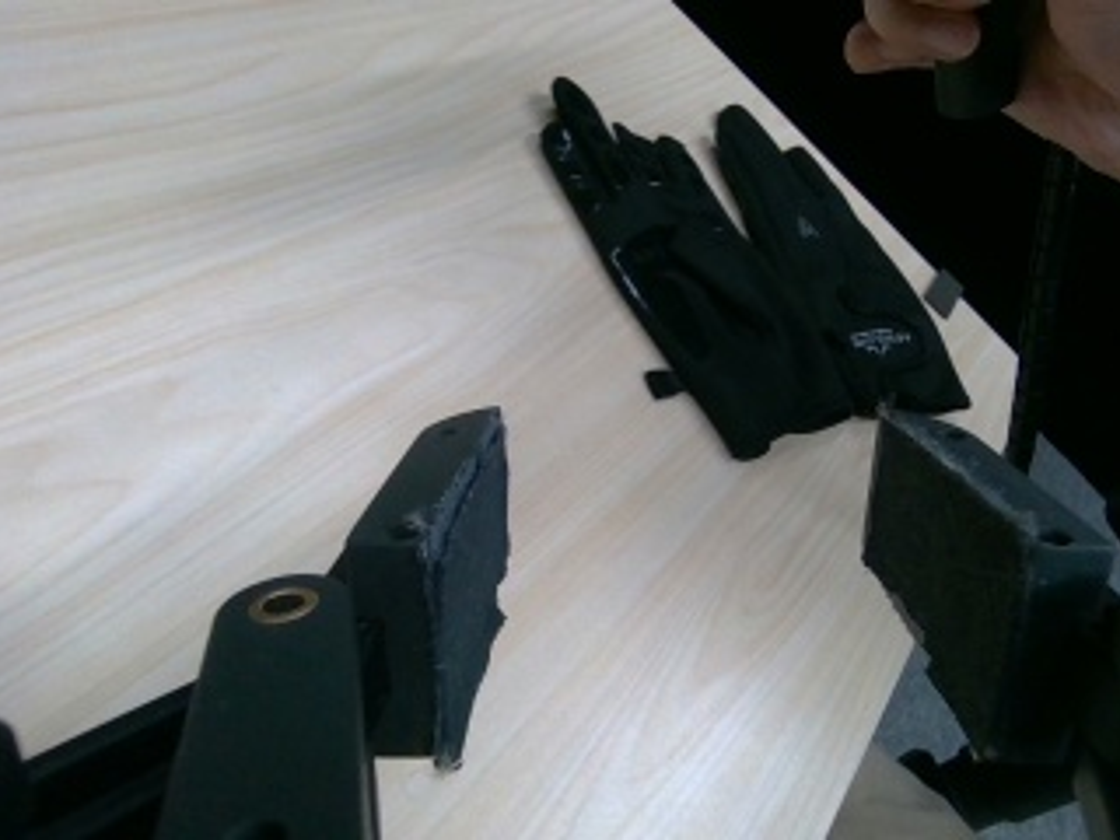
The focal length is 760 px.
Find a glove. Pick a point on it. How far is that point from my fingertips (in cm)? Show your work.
Where the fingertips would meet: at (688, 470), depth ~ 11.4 cm
Glove: at (698, 285), depth ~ 36.5 cm
Ahead = object depth - fingertip depth = 36.5 - 11.4 = 25.1 cm
Right of the fingertips ~ 2.6 cm
Down from the fingertips ~ -7.2 cm
Total distance = sqrt(ahead**2 + right**2 + down**2) = sqrt(25.1**2 + 2.6**2 + (-7.2)**2) = 26.2 cm
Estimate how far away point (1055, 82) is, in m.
0.226
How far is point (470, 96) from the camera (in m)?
0.369
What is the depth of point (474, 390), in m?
0.287
